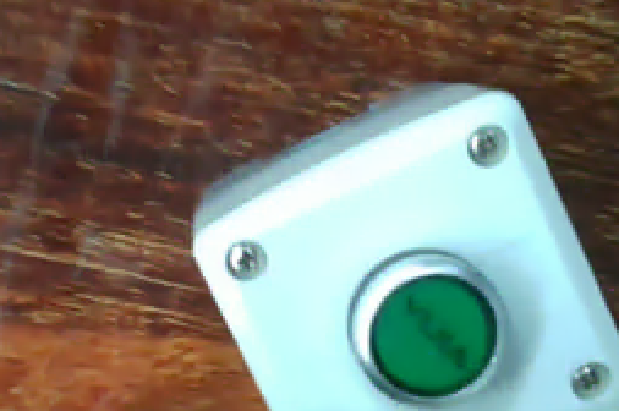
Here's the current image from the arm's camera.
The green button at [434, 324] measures 0.9 in across.
